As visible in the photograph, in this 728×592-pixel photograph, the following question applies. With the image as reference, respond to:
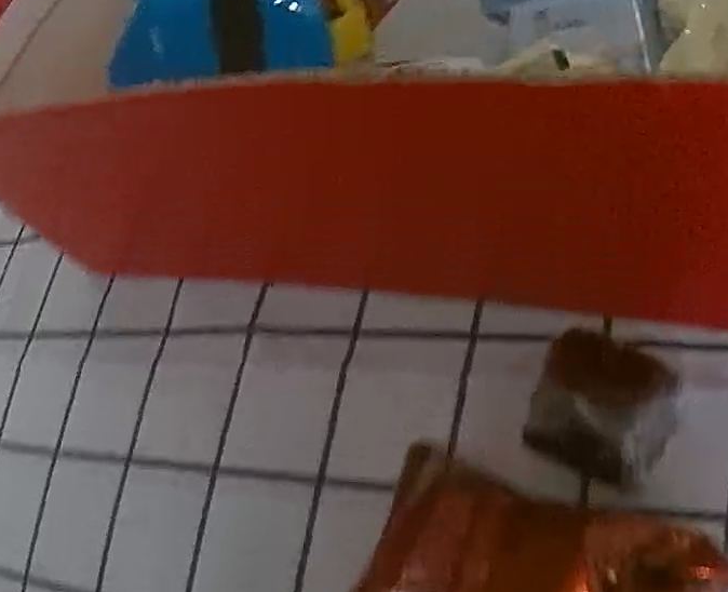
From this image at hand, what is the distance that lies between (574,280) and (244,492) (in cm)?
11.4

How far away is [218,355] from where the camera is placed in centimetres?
26.4

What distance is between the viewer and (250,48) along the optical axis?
0.221 m

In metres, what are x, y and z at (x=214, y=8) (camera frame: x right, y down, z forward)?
(-0.044, -0.081, 0.214)

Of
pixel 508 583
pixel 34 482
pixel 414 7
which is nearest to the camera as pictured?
pixel 508 583

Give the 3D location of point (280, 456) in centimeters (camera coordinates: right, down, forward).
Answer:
(-2.5, 4.7, 23.5)

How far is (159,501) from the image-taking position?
9.72 inches

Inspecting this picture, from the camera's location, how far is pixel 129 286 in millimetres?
299

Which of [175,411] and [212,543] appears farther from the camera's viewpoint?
[175,411]

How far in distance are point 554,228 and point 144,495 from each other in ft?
0.518

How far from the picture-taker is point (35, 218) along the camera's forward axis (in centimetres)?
26.5

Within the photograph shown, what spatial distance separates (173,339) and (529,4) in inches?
6.40

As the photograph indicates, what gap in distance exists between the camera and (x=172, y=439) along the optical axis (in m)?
0.256

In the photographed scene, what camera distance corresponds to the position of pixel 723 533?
0.571ft

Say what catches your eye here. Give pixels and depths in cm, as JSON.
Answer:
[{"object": "dark snack", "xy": [603, 405], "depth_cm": 17.7}, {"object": "red box", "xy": [441, 200], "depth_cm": 17.7}]

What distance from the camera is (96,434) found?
0.891 ft

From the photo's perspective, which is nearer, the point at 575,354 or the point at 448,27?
the point at 575,354

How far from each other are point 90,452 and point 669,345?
0.638 ft
